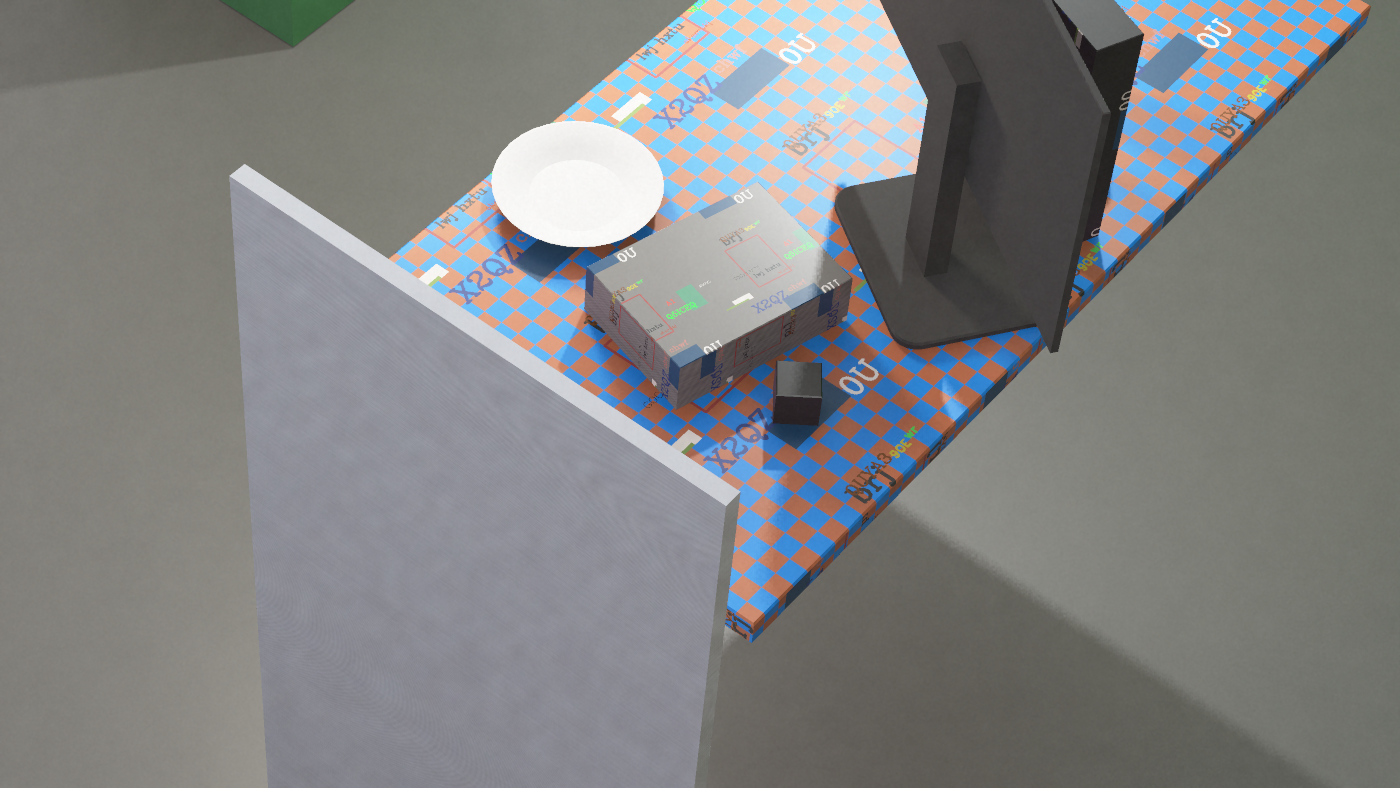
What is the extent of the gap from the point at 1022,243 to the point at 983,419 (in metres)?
1.222

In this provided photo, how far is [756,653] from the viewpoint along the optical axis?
4.116 metres

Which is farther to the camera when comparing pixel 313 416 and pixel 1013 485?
pixel 1013 485

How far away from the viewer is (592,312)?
3330 mm

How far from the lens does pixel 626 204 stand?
3429 mm

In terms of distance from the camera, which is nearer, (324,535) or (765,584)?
(765,584)

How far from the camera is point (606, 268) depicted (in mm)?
3295

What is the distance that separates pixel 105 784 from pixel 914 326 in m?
1.198

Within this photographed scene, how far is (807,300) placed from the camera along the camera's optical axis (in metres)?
3.285

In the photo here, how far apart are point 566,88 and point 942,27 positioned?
1.501 metres

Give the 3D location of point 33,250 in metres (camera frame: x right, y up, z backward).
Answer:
(-0.873, 0.188, -4.456)

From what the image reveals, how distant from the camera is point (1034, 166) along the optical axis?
309.5 centimetres

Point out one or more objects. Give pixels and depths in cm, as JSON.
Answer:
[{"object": "monitor", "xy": [1013, 162], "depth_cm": 314.7}, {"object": "cube", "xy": [797, 393], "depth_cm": 323.4}]

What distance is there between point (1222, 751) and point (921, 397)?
970 millimetres

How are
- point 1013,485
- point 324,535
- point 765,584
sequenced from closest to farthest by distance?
point 765,584 < point 324,535 < point 1013,485

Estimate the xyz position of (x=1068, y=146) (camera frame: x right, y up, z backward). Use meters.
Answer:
(0.325, 0.218, -3.001)

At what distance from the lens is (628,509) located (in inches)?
116.64

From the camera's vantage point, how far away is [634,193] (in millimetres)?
3436
